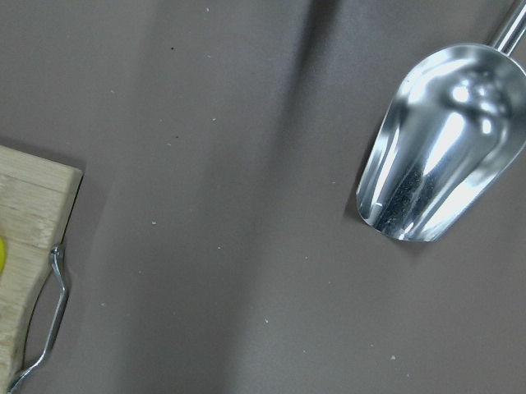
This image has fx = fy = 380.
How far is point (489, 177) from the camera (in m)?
0.278
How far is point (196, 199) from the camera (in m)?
0.305
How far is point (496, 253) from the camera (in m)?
0.302
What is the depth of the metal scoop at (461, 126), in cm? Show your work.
Actual span ≈ 9.9 cm
Edge pixels: (407, 74), (505, 168)
Apparent span = √((505 - 407)² + (168 - 74)²) = 136 px
Depth = focal length × actual span / apparent span = 380 × 9.9 / 136 = 27.7 cm
